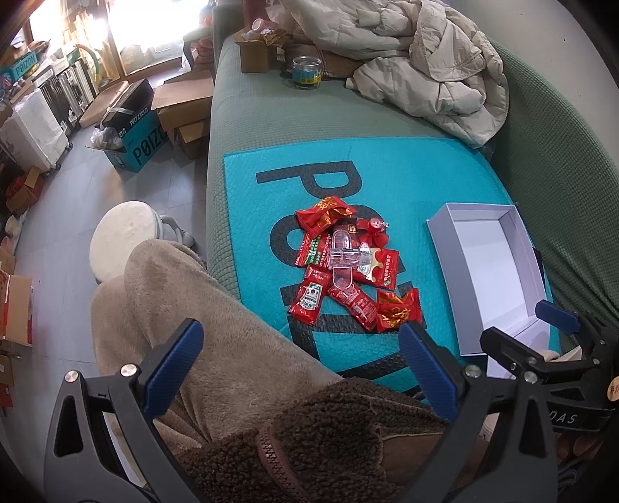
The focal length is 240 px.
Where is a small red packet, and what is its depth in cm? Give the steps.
Pixel: (351, 297)
Endpoints: (349, 311), (365, 293)
Size in the image = sqrt((365 - 349)^2 + (311 - 293)^2) = 24 px
True size ≈ 3.1 cm
Distance from the camera = focal length * true size / size in the image = 240 * 3.1 / 24 = 31.0 cm
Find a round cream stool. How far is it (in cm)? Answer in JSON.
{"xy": [132, 222], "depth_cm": 55.7}
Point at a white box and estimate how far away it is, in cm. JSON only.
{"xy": [486, 257], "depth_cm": 34.0}
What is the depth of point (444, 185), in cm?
40.8
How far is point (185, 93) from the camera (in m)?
0.936
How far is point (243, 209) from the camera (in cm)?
34.6
